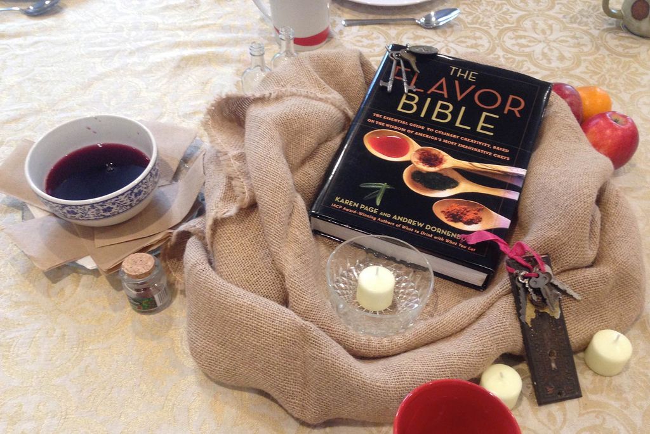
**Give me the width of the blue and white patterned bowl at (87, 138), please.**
0.145 metres.

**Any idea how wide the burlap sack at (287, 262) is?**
0.488 metres.

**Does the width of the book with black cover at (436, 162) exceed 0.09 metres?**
Yes.

